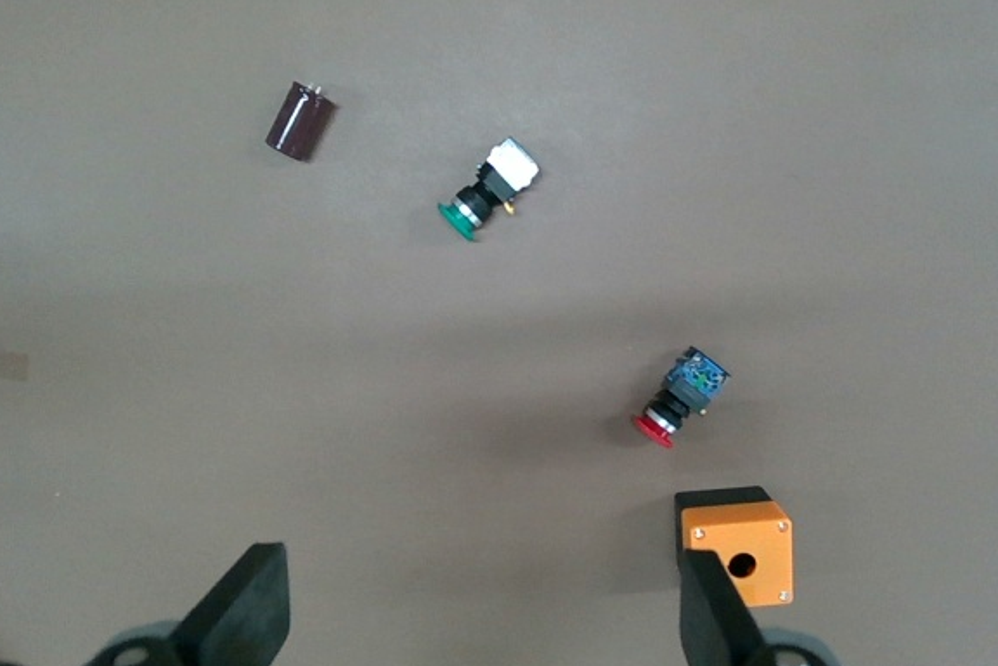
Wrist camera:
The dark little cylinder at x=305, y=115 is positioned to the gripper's left.
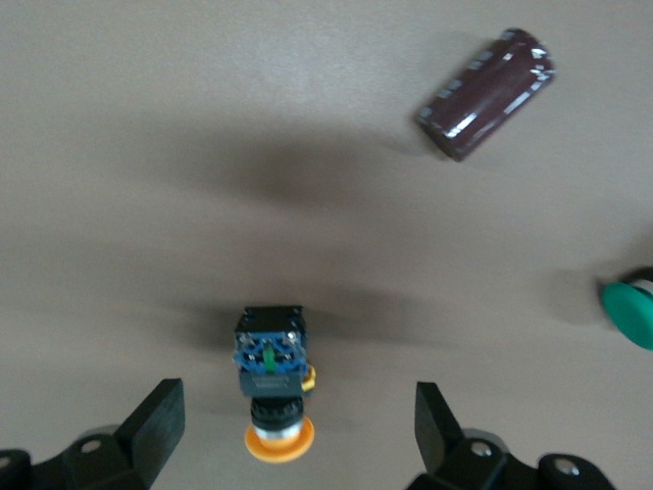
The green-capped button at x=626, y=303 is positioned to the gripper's right.
